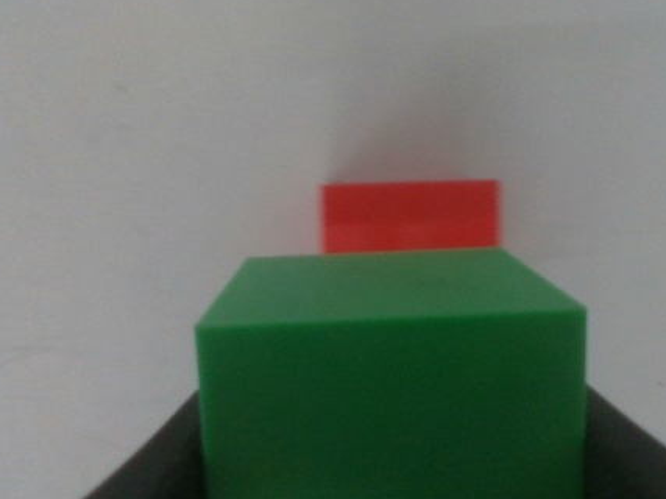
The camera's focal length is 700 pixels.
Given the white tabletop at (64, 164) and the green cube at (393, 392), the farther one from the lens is the white tabletop.
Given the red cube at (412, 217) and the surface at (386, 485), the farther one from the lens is the red cube at (412, 217).
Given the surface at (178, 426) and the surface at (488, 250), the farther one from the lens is the surface at (488, 250).
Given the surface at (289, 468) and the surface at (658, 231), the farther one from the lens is the surface at (658, 231).
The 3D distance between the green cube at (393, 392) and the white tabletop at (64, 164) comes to 18.1 centimetres.
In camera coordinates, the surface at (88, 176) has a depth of 24.6 centimetres.
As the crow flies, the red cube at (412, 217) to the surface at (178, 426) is 14.8 centimetres.
